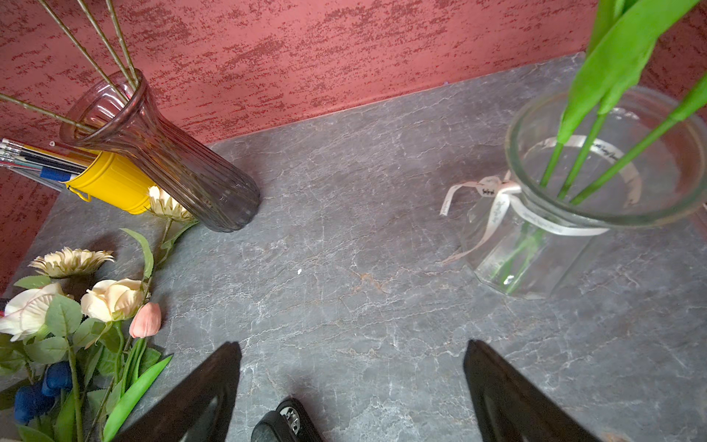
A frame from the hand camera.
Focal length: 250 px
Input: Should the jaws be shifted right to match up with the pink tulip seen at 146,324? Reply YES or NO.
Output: NO.
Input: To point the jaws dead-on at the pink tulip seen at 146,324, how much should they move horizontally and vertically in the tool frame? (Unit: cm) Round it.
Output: 29 left and 20 down
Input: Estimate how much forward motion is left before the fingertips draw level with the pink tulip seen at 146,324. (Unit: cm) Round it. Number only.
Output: 19
